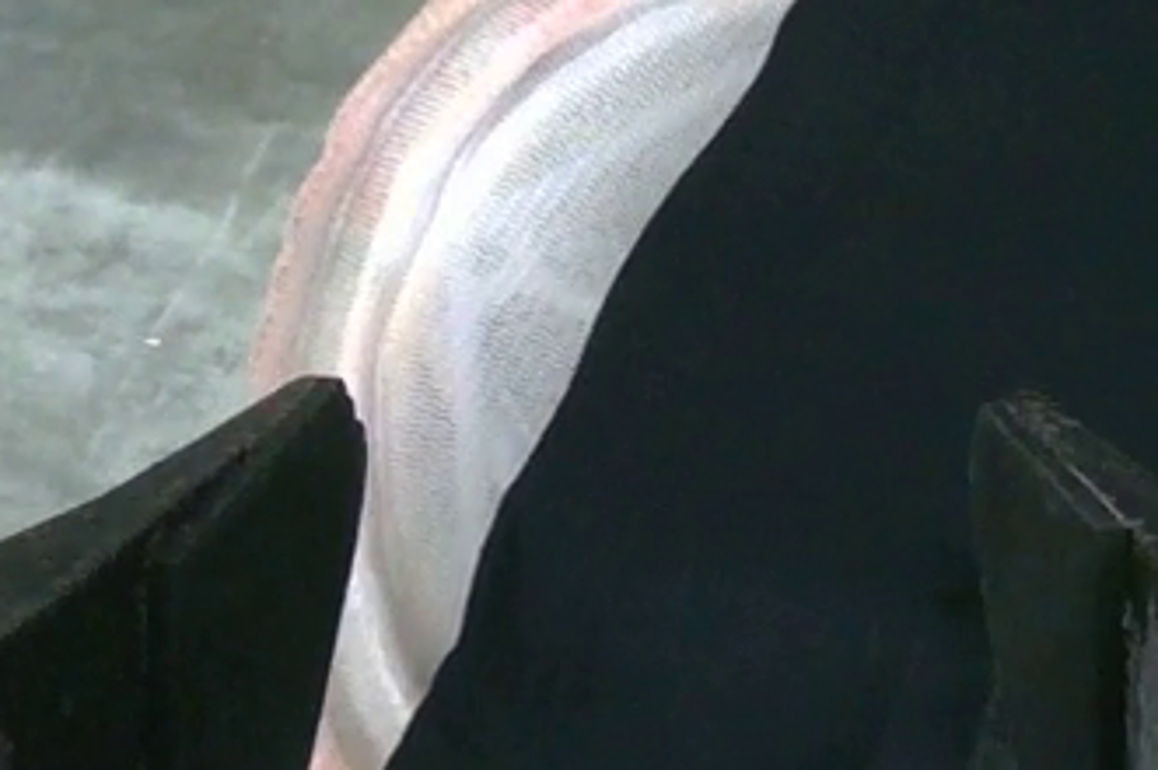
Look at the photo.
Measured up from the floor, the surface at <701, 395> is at 4.2 cm.
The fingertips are 8.8 cm off the floor.
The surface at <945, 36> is 3.3 cm above the floor.
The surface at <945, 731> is 4.3 cm above the floor.
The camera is 23.6 cm above the floor.
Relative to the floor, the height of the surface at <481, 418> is 3.3 cm.
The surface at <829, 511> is 4.1 cm above the floor.
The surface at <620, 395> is 4.2 cm above the floor.
